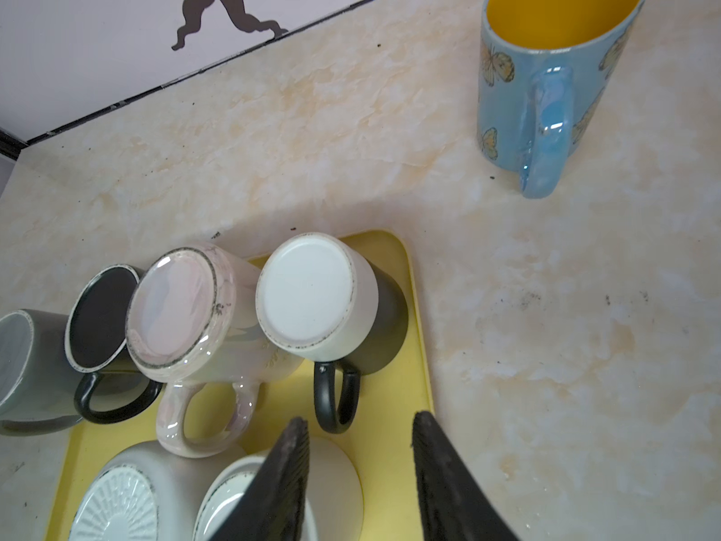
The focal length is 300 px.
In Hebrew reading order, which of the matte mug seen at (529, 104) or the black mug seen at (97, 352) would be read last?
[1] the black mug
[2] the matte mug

1

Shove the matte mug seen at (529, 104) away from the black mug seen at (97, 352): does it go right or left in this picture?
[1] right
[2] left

1

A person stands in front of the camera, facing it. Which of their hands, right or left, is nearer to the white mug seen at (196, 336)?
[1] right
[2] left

1

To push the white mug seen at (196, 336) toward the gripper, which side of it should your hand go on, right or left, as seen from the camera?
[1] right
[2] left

2

